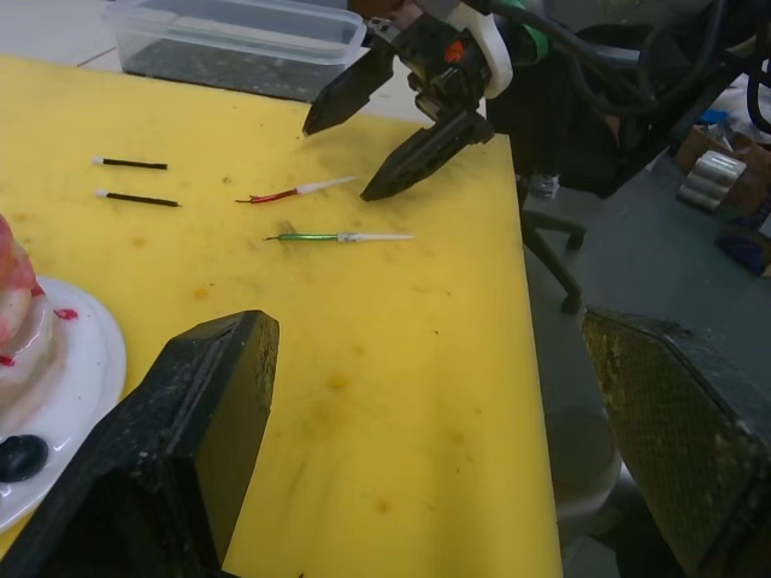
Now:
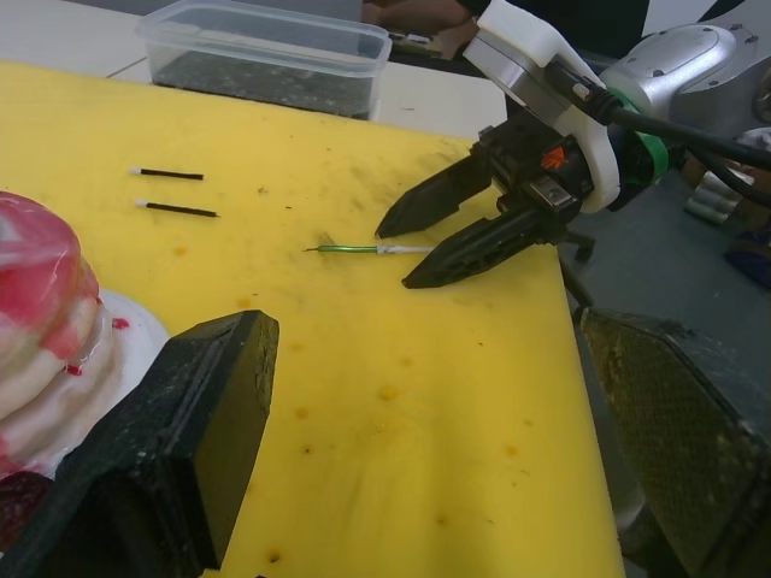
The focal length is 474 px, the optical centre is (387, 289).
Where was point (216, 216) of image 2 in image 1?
[178, 205]
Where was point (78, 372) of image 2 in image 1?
[11, 363]
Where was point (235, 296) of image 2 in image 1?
[191, 286]
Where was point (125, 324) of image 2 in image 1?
[74, 315]
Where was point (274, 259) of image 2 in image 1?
[233, 249]
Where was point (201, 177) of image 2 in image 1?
[165, 167]
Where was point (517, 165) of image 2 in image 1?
moved
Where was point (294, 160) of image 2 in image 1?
[262, 149]
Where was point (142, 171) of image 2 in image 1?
[105, 161]
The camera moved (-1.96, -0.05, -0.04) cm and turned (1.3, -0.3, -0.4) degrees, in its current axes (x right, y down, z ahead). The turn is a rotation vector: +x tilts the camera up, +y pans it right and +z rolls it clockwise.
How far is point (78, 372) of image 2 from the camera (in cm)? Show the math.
Match in image 1: (11, 363)
Lens distortion: too large to triangulate
Estimated depth ≈ 14.5 cm
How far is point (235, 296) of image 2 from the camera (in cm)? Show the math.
Match in image 1: (191, 286)
Lens distortion: small
With the camera's turn undone = (191, 286) rotated by (-1.3, 0.3, 0.4) degrees = (194, 295)
Parallax in x = 194 - 235 = -41 px
Pixels from centre = 194 - 387 = -193 px
Depth = (focal length * move right - pixels from centre * move ahead) / parallax = (474 * (-1.96) - (-193) * (-0.04)) / (-41) = (-929.04 - 7.72) / (-41) = -936.76 / (-41) = 22.8 cm
